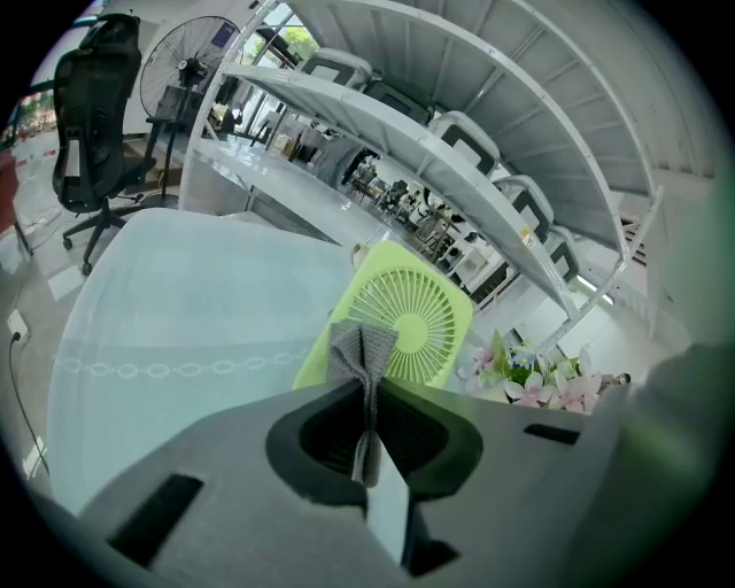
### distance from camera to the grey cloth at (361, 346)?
Depth: 4.2 in.

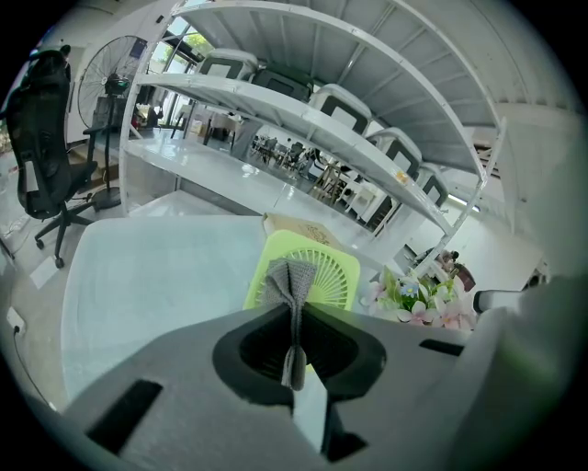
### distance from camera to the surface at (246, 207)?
Depth: 21.7 in.

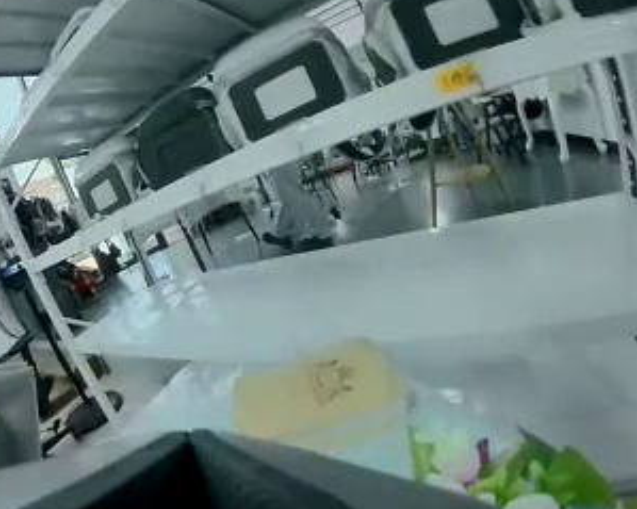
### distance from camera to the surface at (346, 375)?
Depth: 17.1 in.

